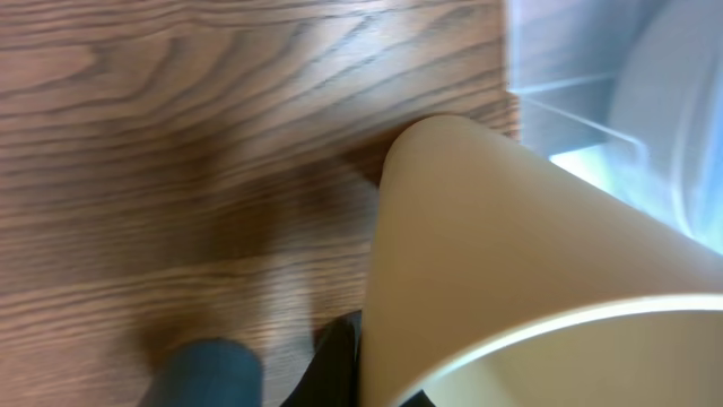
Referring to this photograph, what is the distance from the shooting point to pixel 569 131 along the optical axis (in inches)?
8.59

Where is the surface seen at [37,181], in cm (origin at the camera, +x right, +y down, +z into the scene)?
(-16.9, -1.2, 18.9)

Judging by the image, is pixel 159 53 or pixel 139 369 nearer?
pixel 159 53

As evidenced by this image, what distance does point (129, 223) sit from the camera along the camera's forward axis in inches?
8.01

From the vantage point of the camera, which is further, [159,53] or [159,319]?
[159,319]

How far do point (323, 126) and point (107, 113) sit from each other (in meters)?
0.108

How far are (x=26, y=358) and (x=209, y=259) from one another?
0.132m

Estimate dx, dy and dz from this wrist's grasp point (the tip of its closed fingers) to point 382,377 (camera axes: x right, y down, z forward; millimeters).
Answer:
(4, -4, -32)

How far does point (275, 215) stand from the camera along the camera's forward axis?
0.214 m

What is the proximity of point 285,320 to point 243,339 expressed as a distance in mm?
31

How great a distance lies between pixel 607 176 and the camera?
233mm

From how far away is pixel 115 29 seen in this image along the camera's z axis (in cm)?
17.0

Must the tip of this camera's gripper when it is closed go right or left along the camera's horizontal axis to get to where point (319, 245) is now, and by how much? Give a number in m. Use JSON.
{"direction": "left", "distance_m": 0.026}

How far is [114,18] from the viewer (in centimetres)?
16.8

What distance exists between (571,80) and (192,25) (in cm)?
20.3

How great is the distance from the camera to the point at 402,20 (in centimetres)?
18.6

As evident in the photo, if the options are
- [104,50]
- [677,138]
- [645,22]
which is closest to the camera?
[104,50]

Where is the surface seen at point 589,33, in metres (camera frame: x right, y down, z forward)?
(0.124, -0.094, 0.200)

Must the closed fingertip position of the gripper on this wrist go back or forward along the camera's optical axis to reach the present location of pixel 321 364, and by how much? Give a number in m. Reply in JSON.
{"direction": "back", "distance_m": 0.027}

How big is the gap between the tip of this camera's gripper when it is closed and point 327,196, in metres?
0.127

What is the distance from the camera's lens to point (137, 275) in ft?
0.706

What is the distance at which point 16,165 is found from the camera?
18.4 cm

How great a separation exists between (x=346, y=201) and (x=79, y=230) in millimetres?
149

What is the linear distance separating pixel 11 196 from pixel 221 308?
0.124 m

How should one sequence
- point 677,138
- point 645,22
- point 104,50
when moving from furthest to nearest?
point 677,138 → point 645,22 → point 104,50

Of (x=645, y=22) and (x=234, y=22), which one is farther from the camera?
(x=645, y=22)

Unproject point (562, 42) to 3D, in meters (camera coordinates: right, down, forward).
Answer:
(0.108, -0.089, 0.199)
